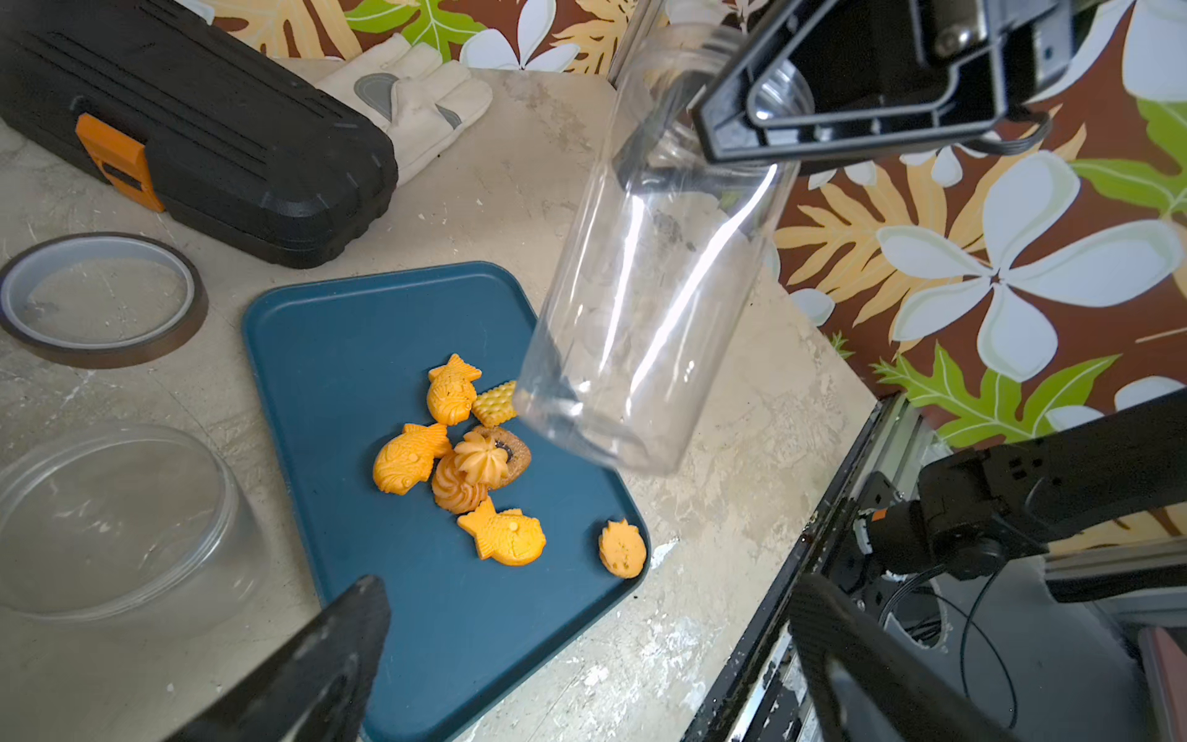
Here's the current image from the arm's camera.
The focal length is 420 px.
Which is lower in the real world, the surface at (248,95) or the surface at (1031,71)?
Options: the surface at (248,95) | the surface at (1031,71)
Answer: the surface at (248,95)
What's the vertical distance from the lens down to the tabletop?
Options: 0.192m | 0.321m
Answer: 0.321m
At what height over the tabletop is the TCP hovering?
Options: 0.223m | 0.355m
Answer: 0.223m
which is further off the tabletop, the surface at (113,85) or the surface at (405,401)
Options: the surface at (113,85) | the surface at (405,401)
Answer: the surface at (113,85)
